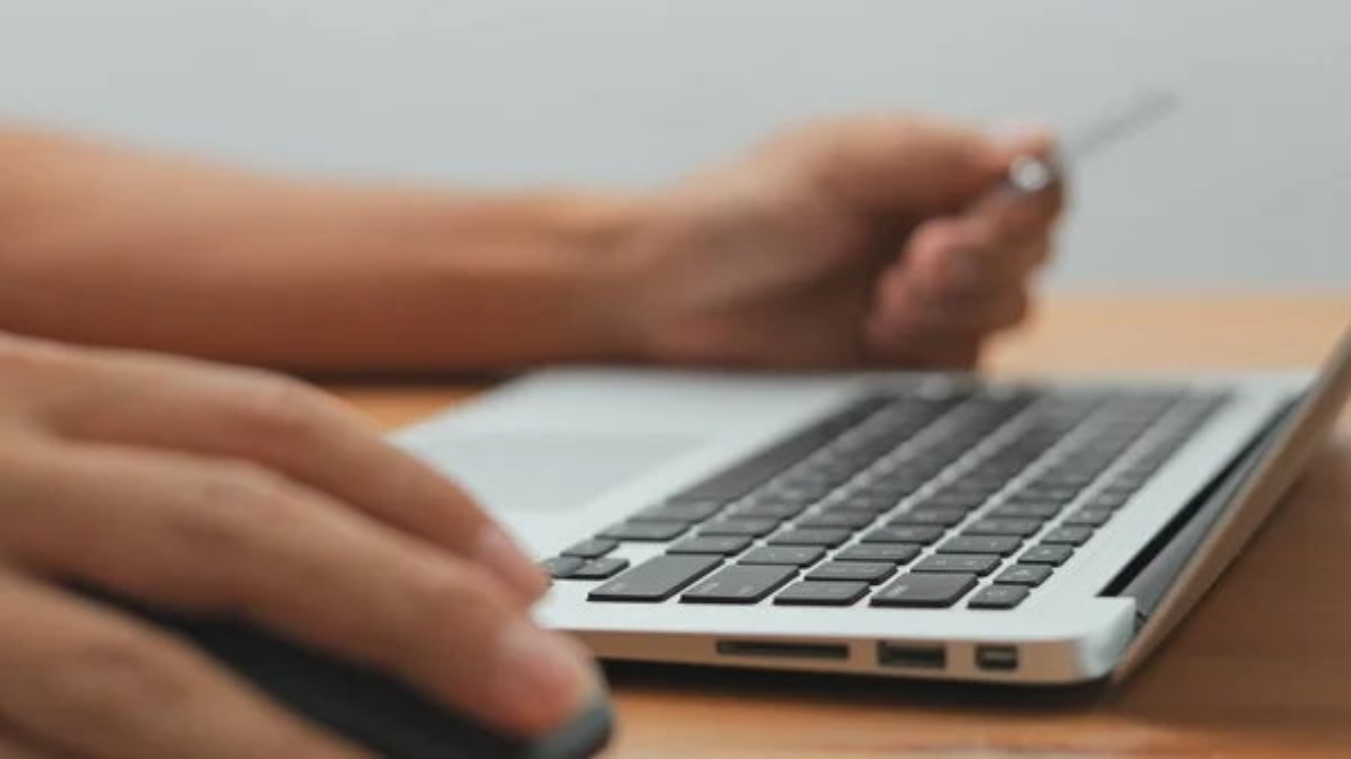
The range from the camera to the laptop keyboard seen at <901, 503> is 94 cm.
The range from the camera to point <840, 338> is 130 cm.
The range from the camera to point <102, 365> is 74 cm.
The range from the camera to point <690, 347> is 129 cm.
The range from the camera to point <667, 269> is 129 cm.
